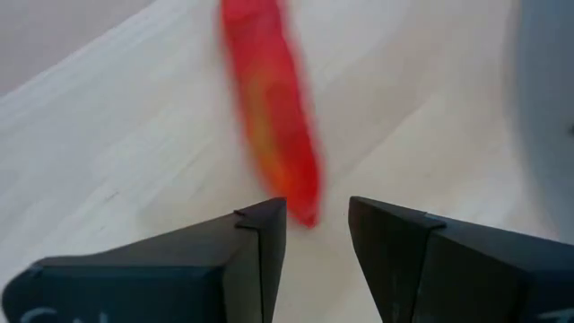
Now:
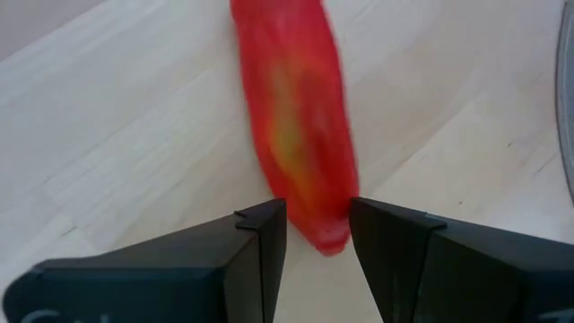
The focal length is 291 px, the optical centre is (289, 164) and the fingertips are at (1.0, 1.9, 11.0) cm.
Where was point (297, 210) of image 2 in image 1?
[280, 192]
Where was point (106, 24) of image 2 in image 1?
[125, 39]
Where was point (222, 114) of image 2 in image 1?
[220, 109]
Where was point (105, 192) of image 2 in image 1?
[137, 167]
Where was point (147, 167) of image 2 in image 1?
[167, 149]
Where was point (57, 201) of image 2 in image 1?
[103, 173]
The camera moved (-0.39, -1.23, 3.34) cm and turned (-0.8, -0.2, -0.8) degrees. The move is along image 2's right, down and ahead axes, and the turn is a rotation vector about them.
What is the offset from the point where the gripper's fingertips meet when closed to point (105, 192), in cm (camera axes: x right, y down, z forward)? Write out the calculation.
Same point in image 1: (137, 167)
Lens distortion: small
Corrected for the turn = (137, 167) rotated by (0.8, 0.2, 0.8) degrees = (138, 161)
Parallax in x = 138 - 105 = 33 px
Pixels from centre = 138 - 289 = -151 px
Depth = (focal length * move right - pixels from centre * move ahead) / parallax = (291 * (-0.39) - (-151) * 3.34) / 33 = (-113.49 - (-504.34)) / 33 = 390.85 / 33 = 11.8 cm
Right of the camera ≈ -7.6 cm
Down from the camera ≈ 1.2 cm
From the fingertips = (right, down, depth) - fingertips = (-7.6, 1.2, 11.8) - (1.0, 1.9, 11.0) = (-8.6, -0.7, 0.8) cm
If I closed now, would that point be between the fingertips? no
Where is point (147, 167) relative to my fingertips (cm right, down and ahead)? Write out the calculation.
Same point in image 1: (167, 149)
Lens distortion: small
Corrected for the turn = (167, 149) rotated by (0.8, 0.2, 0.8) degrees = (168, 143)
Parallax in y = 143 - 167 = -24 px
Pixels from centre = 143 - 164 = -21 px
Depth = (focal length * move down - pixels from centre * move ahead) / parallax = (291 * (-1.23) - (-21) * 3.34) / (-24) = (-357.93 - (-70.14)) / (-24) = -287.79 / (-24) = 12.0 cm
Right of the camera = (x - centre x) * depth / focal length = (147 - 289) * 12.0 / 291 = -5.9 cm
Down from the camera = (y - centre y) * depth / focal length = (167 - 164) * 12.0 / 291 = 0.1 cm
From the fingertips = (right, down, depth) - fingertips = (-5.9, 0.1, 12.0) - (1.0, 1.9, 11.0) = (-6.9, -1.8, 1.0) cm
If I closed now, would that point be between the fingertips? no
